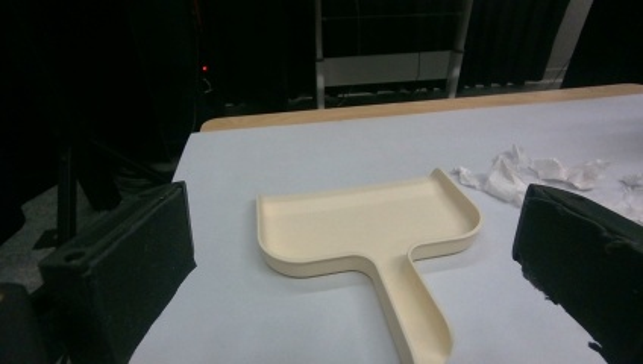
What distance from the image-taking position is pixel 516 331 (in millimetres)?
192

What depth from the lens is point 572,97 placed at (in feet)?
1.849

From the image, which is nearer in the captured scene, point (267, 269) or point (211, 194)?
point (267, 269)

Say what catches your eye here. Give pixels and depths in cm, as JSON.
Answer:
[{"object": "cream dustpan", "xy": [364, 223], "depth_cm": 27.3}]

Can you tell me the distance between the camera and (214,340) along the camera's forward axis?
0.194 metres

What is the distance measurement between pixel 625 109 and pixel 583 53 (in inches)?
45.22

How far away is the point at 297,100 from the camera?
196.2 centimetres

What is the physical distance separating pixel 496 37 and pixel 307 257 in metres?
2.493

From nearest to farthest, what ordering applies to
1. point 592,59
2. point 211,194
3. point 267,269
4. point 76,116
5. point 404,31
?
point 267,269 → point 211,194 → point 76,116 → point 592,59 → point 404,31

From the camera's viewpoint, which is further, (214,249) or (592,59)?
(592,59)

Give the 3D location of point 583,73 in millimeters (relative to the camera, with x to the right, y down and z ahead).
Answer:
(1068, -445, 1334)

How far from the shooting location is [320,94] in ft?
5.713

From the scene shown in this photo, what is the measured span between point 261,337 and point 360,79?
68.54 inches

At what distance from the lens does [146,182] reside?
1.404 meters

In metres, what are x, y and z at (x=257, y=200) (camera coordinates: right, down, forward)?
(-0.056, 0.016, 0.286)

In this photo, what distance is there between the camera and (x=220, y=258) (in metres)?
0.248

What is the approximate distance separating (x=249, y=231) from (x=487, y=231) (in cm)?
19.3

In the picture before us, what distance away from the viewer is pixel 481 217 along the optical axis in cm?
25.5
